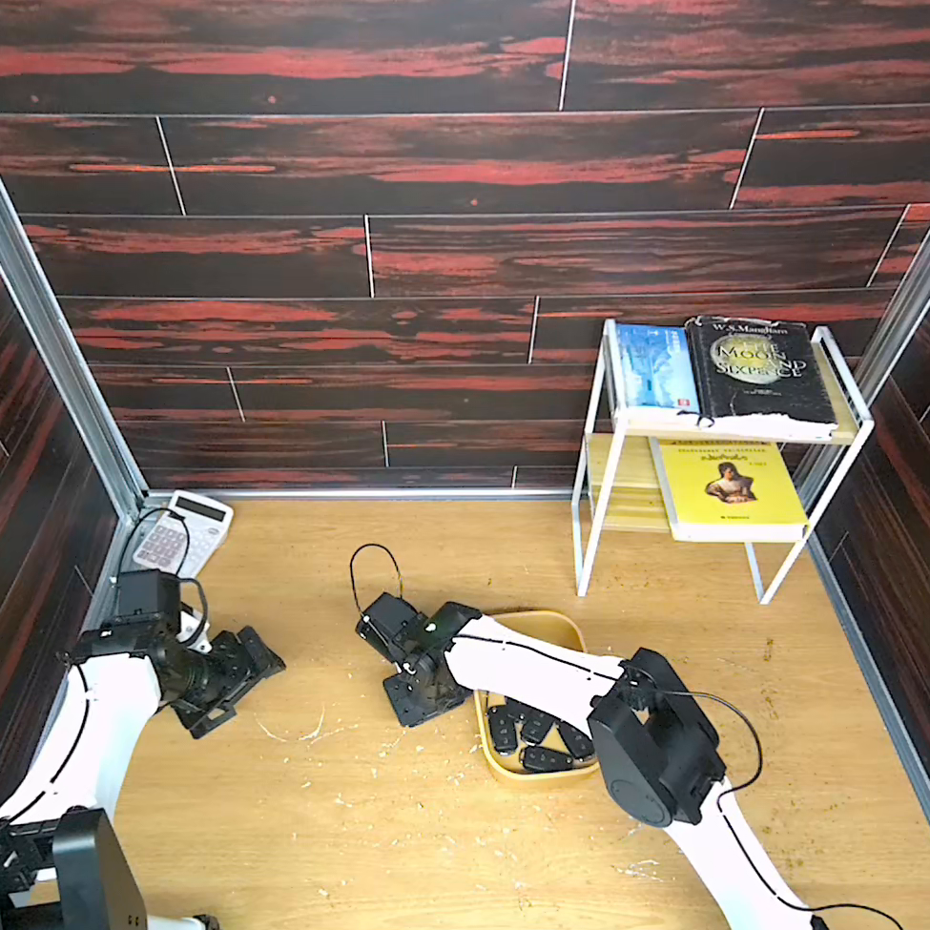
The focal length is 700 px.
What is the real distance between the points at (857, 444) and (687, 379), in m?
0.212
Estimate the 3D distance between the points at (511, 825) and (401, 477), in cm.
62.9
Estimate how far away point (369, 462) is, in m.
1.216
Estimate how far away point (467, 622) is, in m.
0.722
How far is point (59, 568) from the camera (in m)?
1.035
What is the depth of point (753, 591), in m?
1.102
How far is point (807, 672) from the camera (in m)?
1.017
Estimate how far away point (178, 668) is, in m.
0.661
